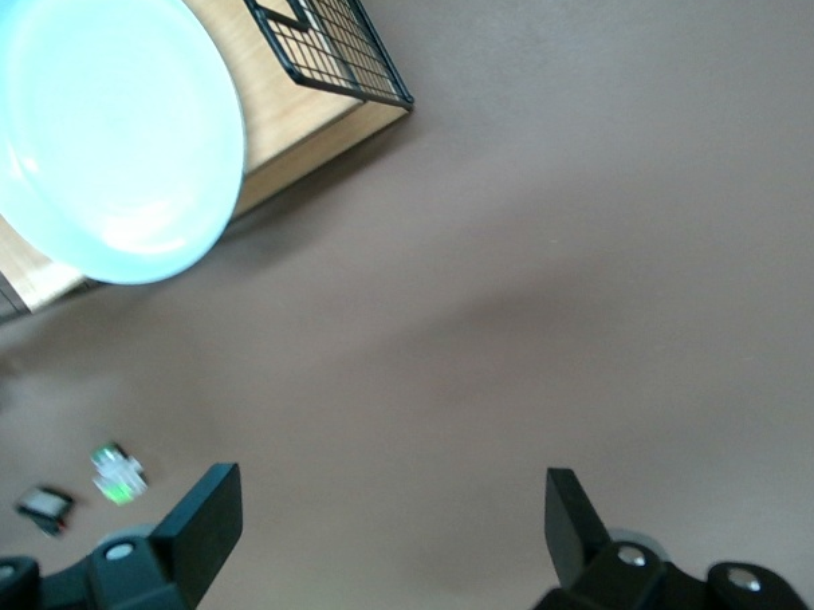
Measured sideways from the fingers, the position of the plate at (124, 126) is 6.9 in left.
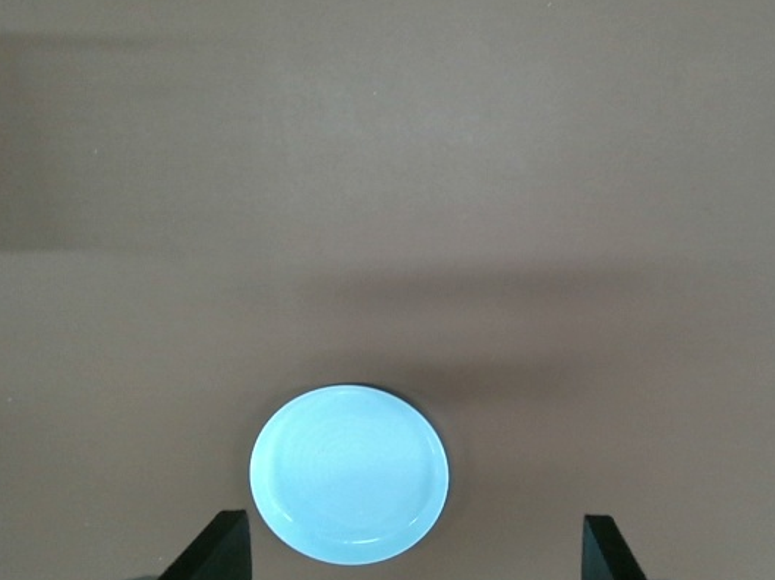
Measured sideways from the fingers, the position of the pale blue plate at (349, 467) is 3.6 in left.
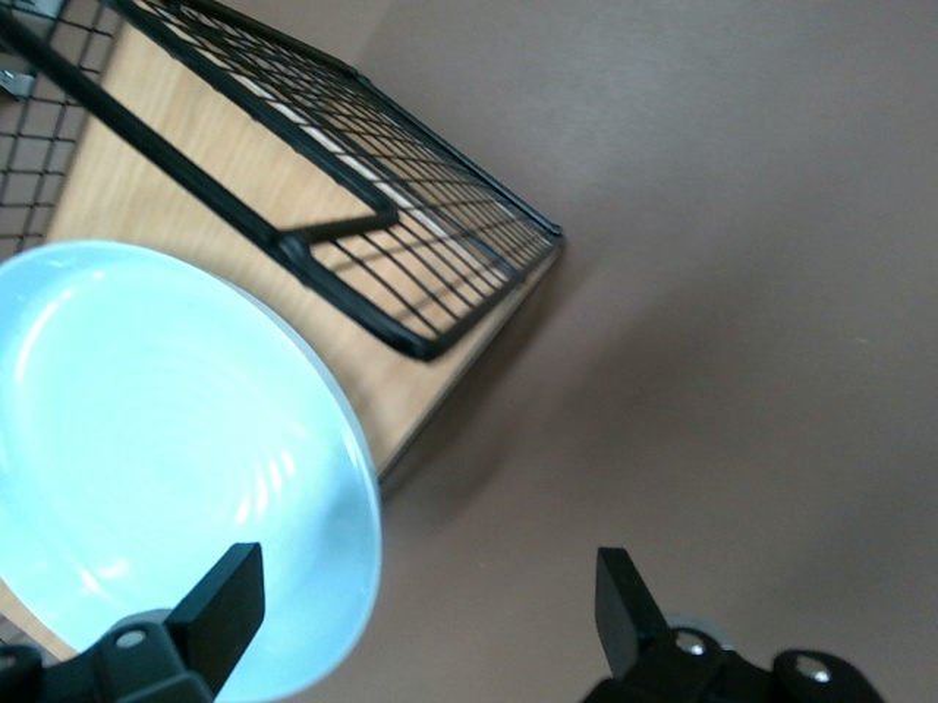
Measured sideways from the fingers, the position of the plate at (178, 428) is 3.9 in left.
